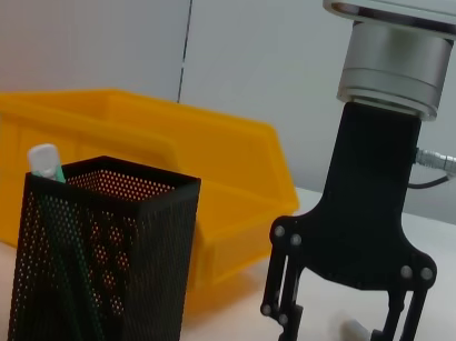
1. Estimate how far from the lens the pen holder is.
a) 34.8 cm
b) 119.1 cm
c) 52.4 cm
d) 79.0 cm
a
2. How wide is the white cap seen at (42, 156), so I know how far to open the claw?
1.4 cm.
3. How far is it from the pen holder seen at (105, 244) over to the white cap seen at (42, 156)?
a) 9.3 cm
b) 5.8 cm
b
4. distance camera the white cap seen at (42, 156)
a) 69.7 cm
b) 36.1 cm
b
